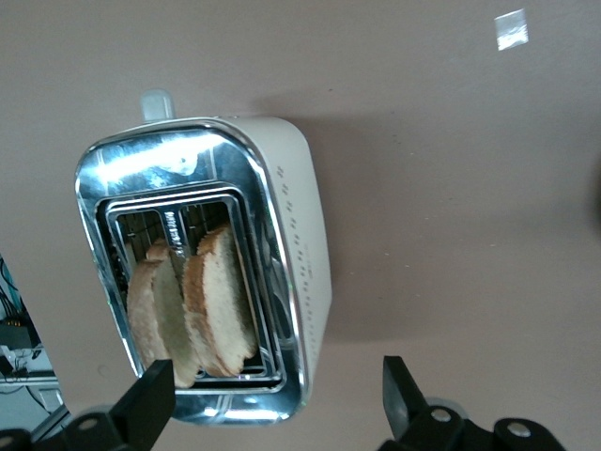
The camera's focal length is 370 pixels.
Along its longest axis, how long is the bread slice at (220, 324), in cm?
I'd put the bread slice at (220, 324) at 9.3 cm.
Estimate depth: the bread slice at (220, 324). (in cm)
About 24.1 cm from the camera.
